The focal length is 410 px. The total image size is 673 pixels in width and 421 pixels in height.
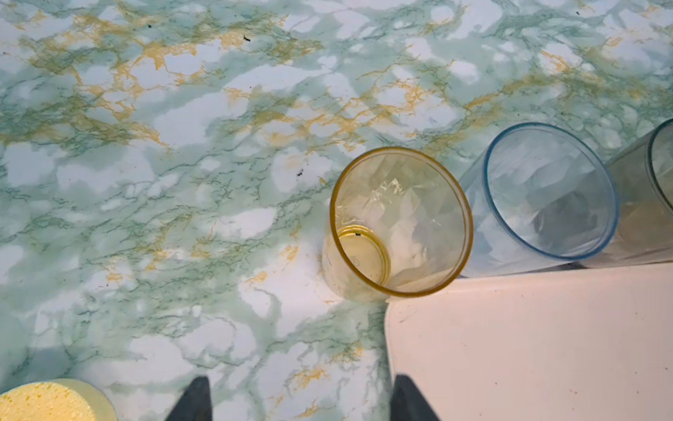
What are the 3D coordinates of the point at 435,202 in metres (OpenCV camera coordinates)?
(0.063, -0.007, 0.277)

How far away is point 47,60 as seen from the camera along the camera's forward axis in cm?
37.6

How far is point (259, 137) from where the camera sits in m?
0.393

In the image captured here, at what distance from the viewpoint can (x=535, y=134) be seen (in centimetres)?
28.2

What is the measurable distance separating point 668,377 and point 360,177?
32.2 cm

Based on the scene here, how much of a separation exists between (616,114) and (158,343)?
0.503 metres

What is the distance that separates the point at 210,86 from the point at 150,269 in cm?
17.6

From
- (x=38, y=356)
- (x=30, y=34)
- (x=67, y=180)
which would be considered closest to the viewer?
(x=38, y=356)

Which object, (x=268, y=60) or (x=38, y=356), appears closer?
(x=38, y=356)

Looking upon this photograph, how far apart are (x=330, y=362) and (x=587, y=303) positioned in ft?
0.761

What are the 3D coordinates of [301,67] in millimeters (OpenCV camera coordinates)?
(-37, -143, 422)

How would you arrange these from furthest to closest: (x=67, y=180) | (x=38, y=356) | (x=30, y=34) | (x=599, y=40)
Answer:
(x=599, y=40) > (x=30, y=34) > (x=67, y=180) > (x=38, y=356)

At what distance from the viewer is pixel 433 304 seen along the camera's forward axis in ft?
1.226

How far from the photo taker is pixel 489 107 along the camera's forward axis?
44.5 centimetres

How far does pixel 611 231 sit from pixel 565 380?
0.164 metres

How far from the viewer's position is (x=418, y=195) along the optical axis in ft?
0.949

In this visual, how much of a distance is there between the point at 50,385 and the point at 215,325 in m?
0.118

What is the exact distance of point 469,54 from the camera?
0.461 meters

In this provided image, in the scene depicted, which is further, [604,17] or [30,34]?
[604,17]

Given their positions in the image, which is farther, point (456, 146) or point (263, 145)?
point (456, 146)

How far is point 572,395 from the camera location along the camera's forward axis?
1.220ft

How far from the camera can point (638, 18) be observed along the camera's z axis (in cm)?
51.6

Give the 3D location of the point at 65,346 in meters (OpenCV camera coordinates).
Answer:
(-0.213, 0.098, 0.317)
